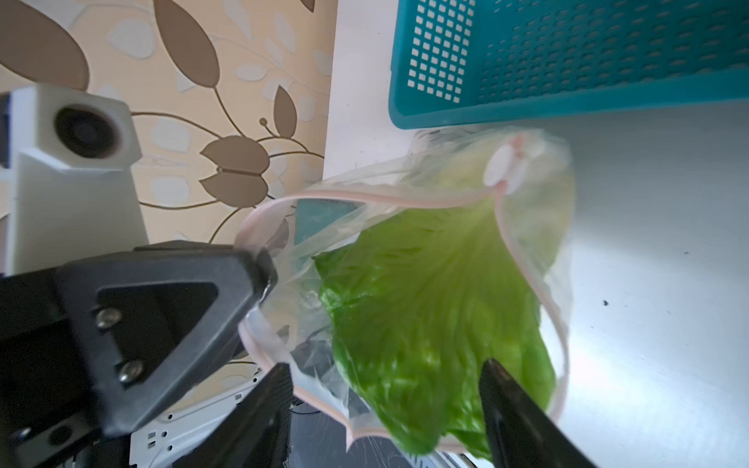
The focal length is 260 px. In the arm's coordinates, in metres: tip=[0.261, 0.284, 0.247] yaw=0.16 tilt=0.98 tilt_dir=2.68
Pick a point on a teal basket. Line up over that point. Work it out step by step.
Teal basket: at (490, 61)
Going straight down, the gripper lands at: (578, 295)
Offset right in the picture ≈ -0.078 m
Offset up in the picture ≈ 0.249 m
Picture right, in the arm's axes = (cos(yaw), sin(yaw)) = (cos(0.16), sin(0.16)) = (0.987, 0.159)
Picture up, in the arm's axes = (-sin(yaw), cos(yaw)) = (-0.159, 0.987)
Move = offset right × picture right + offset up × picture up = -0.078 × (0.987, 0.159) + 0.249 × (-0.159, 0.987) = (-0.117, 0.233) m
New position = tip + move = (0.261, 0.284) + (-0.117, 0.233) = (0.144, 0.517) m
Distance to move = √((-0.117)² + 0.233²) = 0.261 m
Already lined up (within 0.02 m)? 0.261 ≥ 0.02, so no
